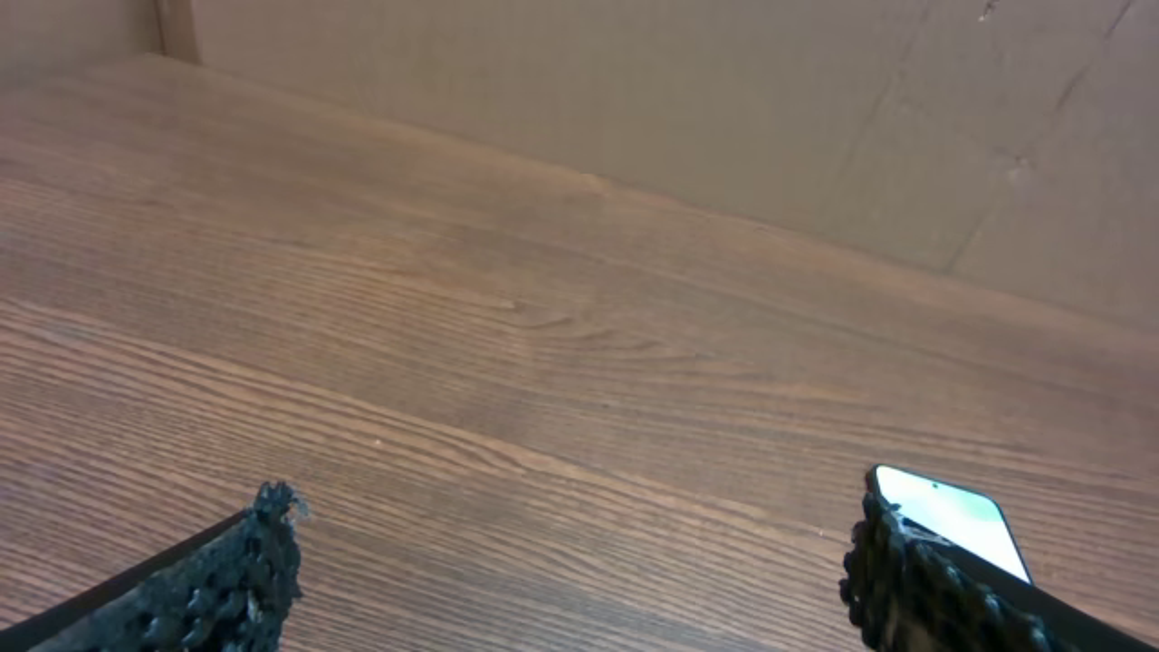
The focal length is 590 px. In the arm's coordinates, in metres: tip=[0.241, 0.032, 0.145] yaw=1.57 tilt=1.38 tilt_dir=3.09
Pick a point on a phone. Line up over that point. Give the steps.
Phone: at (960, 517)
Spot straight below the gripper: below the picture
Offset right in the picture ~ 0.252 m
Offset up in the picture ~ 0.139 m
Picture right, in the arm's axes = (cos(yaw), sin(yaw)) = (cos(1.57), sin(1.57)) = (0.001, 1.000)
Picture up, in the arm's axes = (-sin(yaw), cos(yaw)) = (-1.000, 0.001)
Move = offset right * picture right + offset up * picture up = 0.252 * (0.001, 1.000) + 0.139 * (-1.000, 0.001) = (-0.139, 0.252) m
New position = tip + move = (0.241, 0.032) + (-0.139, 0.252) = (0.102, 0.284) m
Length of the move = sqrt((-0.139)**2 + 0.252**2) = 0.288 m
Lined up before moving (within 0.02 m)? 0.288 >= 0.02, so no
